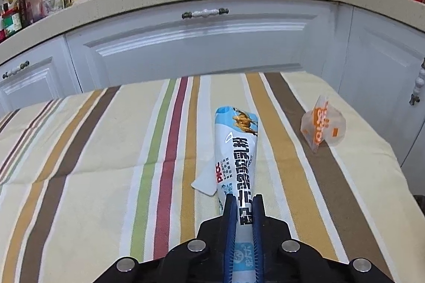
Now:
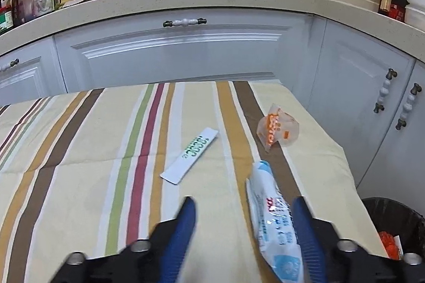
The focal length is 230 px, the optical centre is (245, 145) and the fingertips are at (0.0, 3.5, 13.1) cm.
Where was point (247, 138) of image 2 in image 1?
[290, 137]
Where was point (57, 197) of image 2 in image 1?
[69, 212]
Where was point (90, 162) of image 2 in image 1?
[106, 170]
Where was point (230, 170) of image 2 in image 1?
[274, 176]
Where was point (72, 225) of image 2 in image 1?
[85, 247]
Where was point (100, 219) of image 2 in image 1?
[120, 240]
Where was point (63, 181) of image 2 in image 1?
[75, 192]
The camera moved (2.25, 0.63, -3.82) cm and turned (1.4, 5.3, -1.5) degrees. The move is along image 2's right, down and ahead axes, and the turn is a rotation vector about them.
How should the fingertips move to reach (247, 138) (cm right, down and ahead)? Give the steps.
In image 1: (290, 137)
Lens distortion: small
With the camera's turn undone = (290, 137) rotated by (-1.4, -5.3, 1.5) degrees = (268, 144)
Parallax in x = 268 - 247 = 21 px
Pixels from centre = 268 - 245 = 23 px
Depth = (focal length * move right - pixels from centre * move ahead) / parallax = (230 * 2.25 - 23 * (-3.82)) / 21 = (517.5 - (-87.86)) / 21 = 605.36 / 21 = 28.8 cm
Right of the camera = (x - centre x) * depth / focal length = (247 - 245) * 28.8 / 230 = 0.3 cm
Down from the camera = (y - centre y) * depth / focal length = (138 - 145) * 28.8 / 230 = -0.9 cm
Offset = (right, down, depth) - fingertips = (0.3, -0.9, 28.8) - (0.0, 3.5, 13.1) = (0.3, -4.4, 15.7) cm
If I closed now, would that point be between the fingertips? no
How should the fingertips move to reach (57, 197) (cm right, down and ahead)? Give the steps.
In image 1: (69, 212)
Lens distortion: too large to triangulate
Depth by eye ~ 18.5 cm
Right of the camera ~ -20.7 cm
Down from the camera ~ 5.7 cm
Offset = (right, down, depth) - fingertips = (-20.7, 5.7, 18.5) - (0.0, 3.5, 13.1) = (-20.7, 2.2, 5.4) cm
If I closed now, would that point be between the fingertips? no
